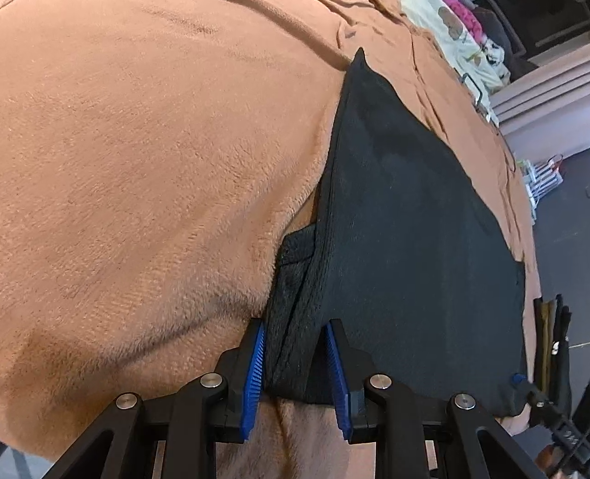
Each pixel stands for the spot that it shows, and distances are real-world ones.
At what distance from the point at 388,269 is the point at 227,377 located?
12.0cm

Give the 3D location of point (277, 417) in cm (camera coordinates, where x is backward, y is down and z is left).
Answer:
(-10.2, 7.5, 0.7)

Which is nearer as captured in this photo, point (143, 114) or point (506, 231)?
point (143, 114)

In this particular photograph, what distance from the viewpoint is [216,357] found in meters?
0.10

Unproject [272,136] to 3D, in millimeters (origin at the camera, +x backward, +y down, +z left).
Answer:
(-149, -57, 12)

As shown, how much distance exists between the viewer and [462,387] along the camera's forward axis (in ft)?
0.62

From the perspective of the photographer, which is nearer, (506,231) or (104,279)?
(104,279)

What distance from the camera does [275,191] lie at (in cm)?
13.7

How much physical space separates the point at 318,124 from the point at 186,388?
0.554ft

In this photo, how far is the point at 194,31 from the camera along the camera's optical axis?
142mm

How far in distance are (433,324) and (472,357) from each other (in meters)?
0.09

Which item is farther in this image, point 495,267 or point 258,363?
point 495,267

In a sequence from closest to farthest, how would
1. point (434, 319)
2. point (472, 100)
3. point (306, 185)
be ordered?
point (306, 185), point (434, 319), point (472, 100)

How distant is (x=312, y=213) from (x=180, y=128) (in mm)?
80

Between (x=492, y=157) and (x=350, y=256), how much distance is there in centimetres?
67.5

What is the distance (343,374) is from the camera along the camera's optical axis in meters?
0.08

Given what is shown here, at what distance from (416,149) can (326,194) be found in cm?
14.7

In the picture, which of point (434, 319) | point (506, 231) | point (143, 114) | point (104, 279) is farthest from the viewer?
point (506, 231)

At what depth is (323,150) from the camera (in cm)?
16.7

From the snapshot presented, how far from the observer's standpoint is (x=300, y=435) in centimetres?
10.3

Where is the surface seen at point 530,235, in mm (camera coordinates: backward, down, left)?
(-704, -24, -790)

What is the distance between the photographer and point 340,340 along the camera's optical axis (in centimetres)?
9.9

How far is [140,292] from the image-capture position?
0.282 ft
